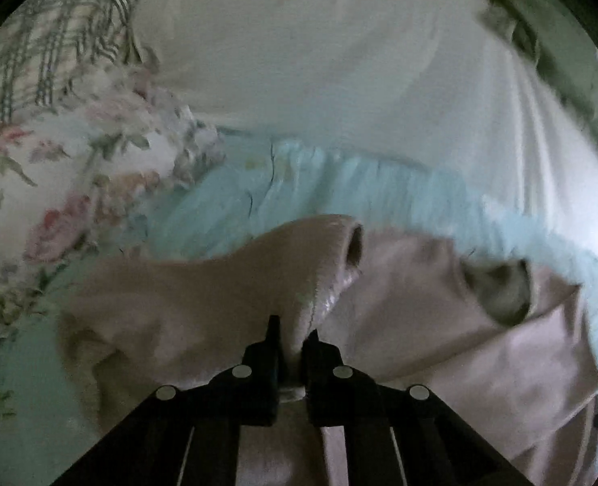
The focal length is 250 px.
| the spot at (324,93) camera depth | 31.0 cm. |
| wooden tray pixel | Wooden tray not visible. |
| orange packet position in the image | Can't see any orange packet. |
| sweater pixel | (224,287) |
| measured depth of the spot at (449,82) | 25.2 cm. |
